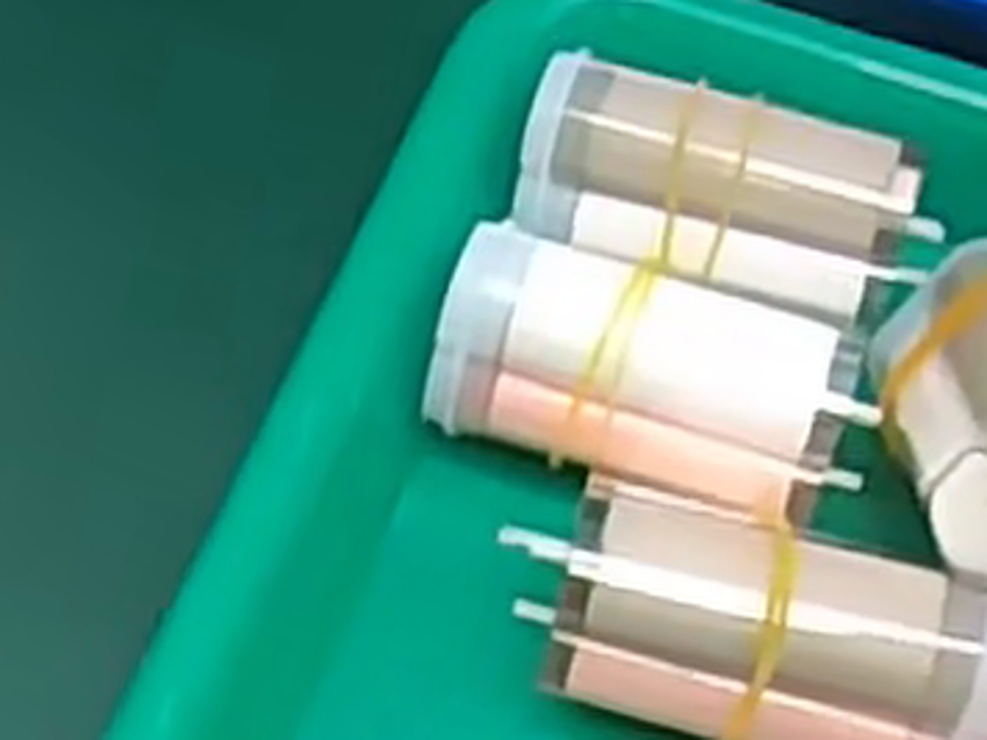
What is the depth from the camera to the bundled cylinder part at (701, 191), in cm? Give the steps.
Edges: (526, 116), (940, 240)
Physical size parallel to the image plane: about 7.3 cm
Size in the image = sqrt((940 - 526)^2 + (240 - 116)^2) = 432 px
Focal length: about 2120 px
Distance from the camera = focal length * physical size / size in the image = 2120 * 7.3 / 432 = 35.8 cm
